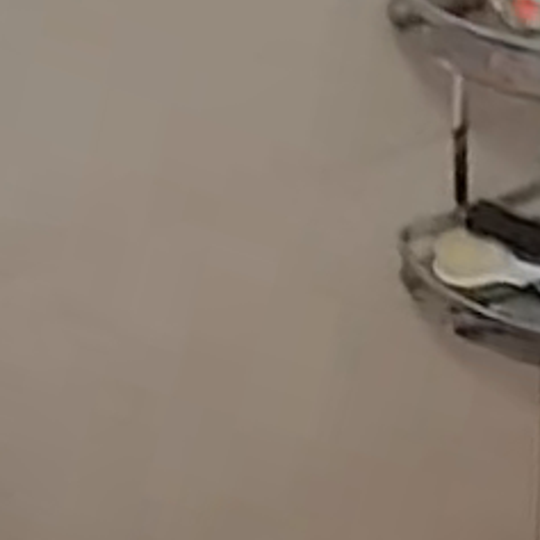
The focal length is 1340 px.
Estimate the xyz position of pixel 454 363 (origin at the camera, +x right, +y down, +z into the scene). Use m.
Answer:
(0.189, 0.095, 1.359)

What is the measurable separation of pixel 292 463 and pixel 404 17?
0.574 m

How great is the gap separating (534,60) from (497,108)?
0.160 meters

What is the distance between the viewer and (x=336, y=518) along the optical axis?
144.3cm

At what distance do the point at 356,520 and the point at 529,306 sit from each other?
44.5 centimetres

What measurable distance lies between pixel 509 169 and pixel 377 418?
0.343 meters

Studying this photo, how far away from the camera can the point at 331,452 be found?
1404mm

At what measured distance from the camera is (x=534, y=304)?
1095 mm

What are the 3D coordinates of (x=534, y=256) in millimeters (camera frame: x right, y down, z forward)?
(224, -11, 1128)

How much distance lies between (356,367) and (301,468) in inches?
5.28

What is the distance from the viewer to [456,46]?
1015mm

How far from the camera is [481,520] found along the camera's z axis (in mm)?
1469

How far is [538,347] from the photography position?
1115 millimetres

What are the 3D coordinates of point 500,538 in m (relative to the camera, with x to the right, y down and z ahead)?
(0.258, 0.301, 1.480)

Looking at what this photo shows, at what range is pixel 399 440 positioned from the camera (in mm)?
1406

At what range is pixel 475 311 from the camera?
3.623 feet

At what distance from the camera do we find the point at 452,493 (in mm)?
1453
